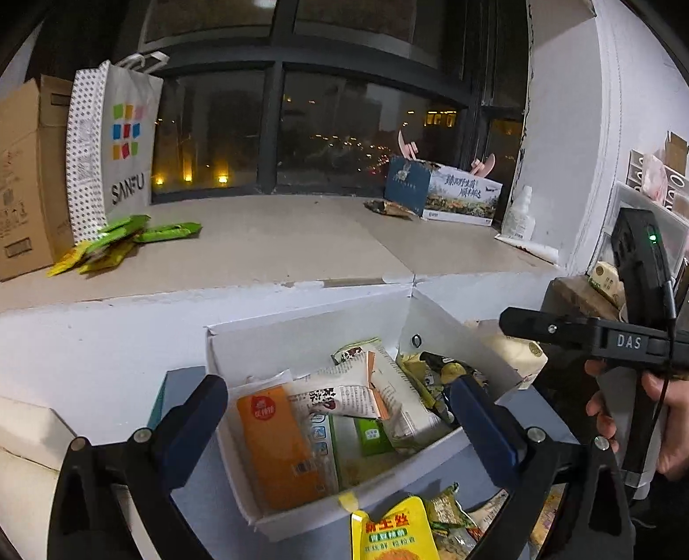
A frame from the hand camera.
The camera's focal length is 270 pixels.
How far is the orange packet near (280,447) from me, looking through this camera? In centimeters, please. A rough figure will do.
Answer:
22 cm
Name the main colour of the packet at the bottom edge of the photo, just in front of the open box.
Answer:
The packet is mainly yellow.
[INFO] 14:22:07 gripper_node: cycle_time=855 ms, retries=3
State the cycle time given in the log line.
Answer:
The cycle time is 855 ms.
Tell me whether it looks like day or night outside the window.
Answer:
It looks like night, as the view outside is dark with glowing lights.
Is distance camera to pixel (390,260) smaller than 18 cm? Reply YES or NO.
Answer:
NO
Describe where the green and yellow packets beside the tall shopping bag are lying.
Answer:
They are lying on a wide, light-coloured windowsill.
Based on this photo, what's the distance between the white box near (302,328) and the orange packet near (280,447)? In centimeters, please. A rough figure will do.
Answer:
14 cm
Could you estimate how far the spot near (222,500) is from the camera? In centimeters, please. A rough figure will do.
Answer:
19 cm
